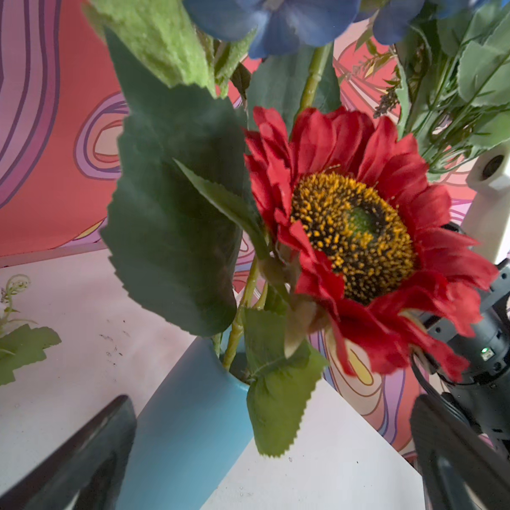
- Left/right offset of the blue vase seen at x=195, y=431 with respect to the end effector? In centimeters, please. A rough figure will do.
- left by 5 cm
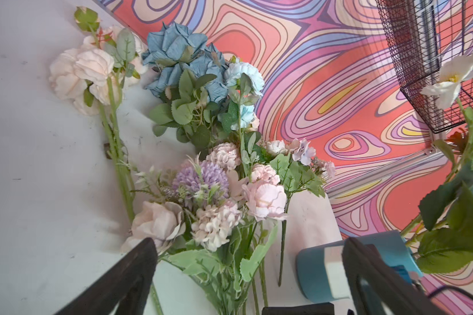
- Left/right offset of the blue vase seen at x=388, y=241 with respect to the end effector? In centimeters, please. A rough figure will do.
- right by 25 cm
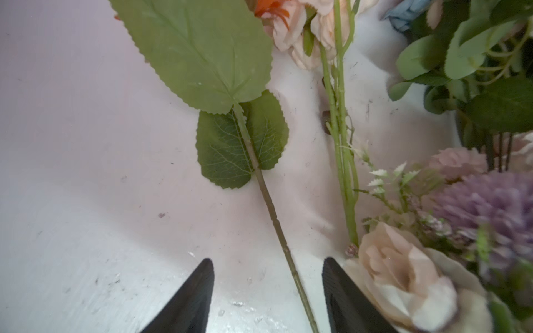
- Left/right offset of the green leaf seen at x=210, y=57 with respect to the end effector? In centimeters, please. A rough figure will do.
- left by 3 cm
